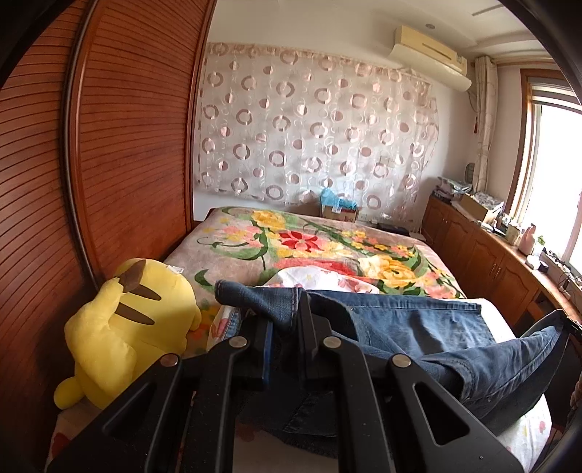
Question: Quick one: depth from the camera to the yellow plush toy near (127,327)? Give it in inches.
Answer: Around 12.7 in

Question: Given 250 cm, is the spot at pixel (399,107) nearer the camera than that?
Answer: Yes

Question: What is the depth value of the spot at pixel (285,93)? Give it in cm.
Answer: Around 151.8 cm

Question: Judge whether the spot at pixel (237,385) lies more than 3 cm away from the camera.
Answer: Yes

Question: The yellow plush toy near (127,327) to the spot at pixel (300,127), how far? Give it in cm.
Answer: Around 177.6 cm

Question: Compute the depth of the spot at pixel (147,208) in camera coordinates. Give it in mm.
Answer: Around 692 mm

